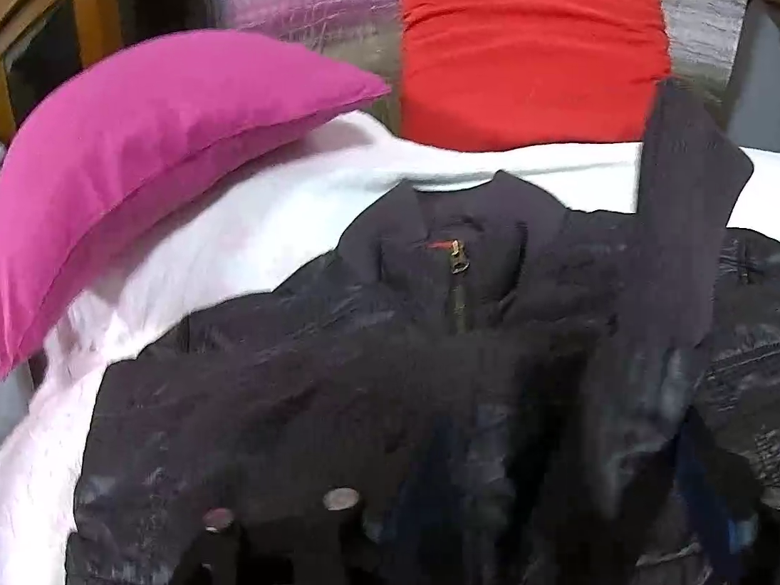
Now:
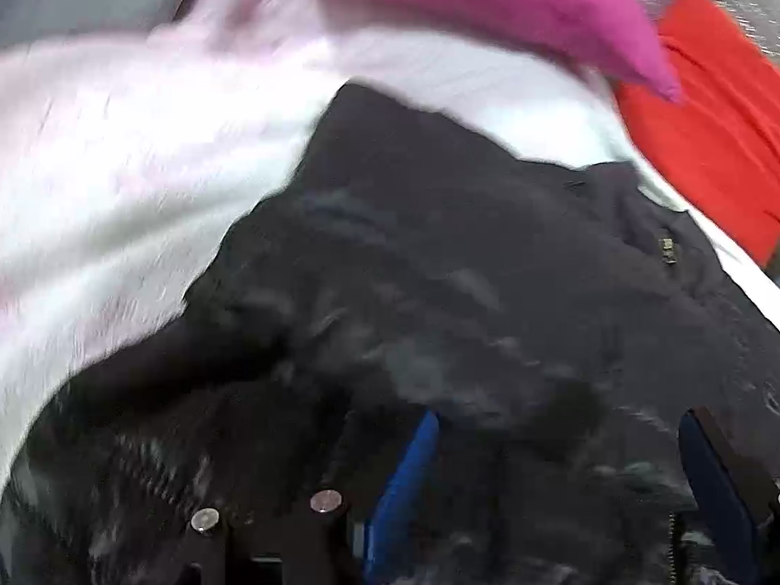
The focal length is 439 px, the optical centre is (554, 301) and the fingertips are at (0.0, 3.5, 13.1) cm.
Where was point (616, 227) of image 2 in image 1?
[367, 289]
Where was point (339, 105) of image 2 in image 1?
[100, 395]
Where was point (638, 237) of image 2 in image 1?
[401, 276]
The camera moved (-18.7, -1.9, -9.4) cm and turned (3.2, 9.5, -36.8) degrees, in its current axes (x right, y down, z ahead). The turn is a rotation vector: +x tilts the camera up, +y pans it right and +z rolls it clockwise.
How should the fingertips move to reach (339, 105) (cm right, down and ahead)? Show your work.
In image 1: (100, 395)
Lens distortion: too large to triangulate
Depth ~ 19.5 cm
Right of the camera ~ -11.3 cm
Down from the camera ~ -10.3 cm
Offset = (right, down, depth) - fingertips = (-11.3, -10.3, 19.5) - (0.0, 3.5, 13.1) = (-11.3, -13.8, 6.4) cm
Would closing now pinch that exact spot? no
